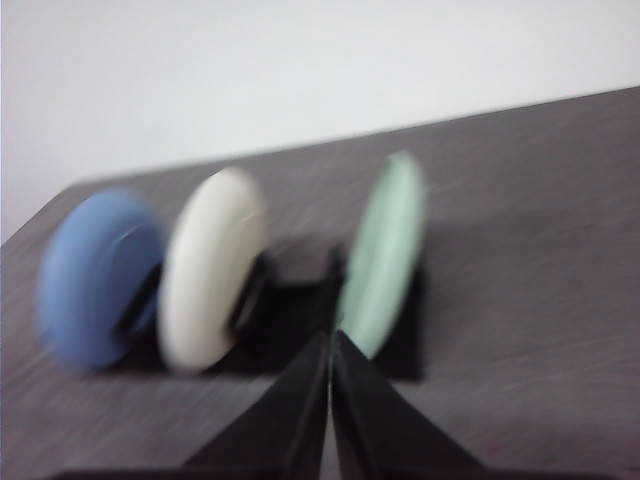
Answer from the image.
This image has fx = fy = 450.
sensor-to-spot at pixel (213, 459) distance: 6.8 cm
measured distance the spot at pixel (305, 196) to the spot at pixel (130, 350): 32.1 cm
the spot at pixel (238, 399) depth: 44.1 cm
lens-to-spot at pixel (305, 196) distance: 68.0 cm
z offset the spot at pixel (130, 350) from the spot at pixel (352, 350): 37.5 cm
